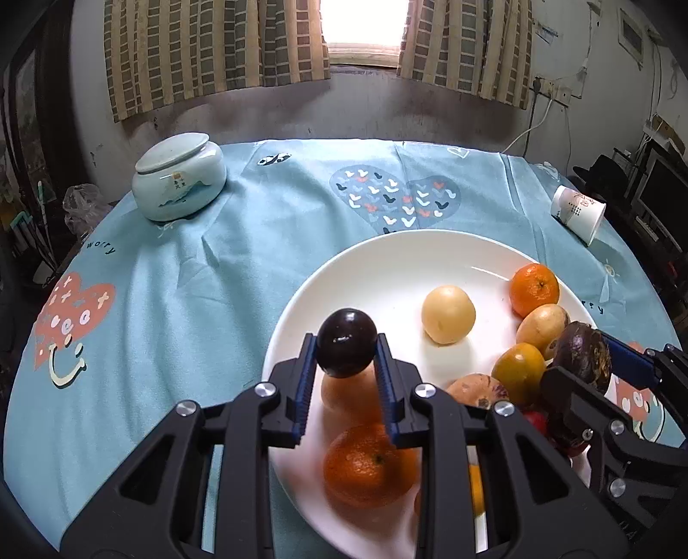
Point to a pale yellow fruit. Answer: (448, 314)
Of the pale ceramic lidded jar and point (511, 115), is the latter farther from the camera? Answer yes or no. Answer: yes
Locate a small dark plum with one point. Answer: (346, 349)
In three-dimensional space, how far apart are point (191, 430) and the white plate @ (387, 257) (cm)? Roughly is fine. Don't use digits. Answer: eighteen centimetres
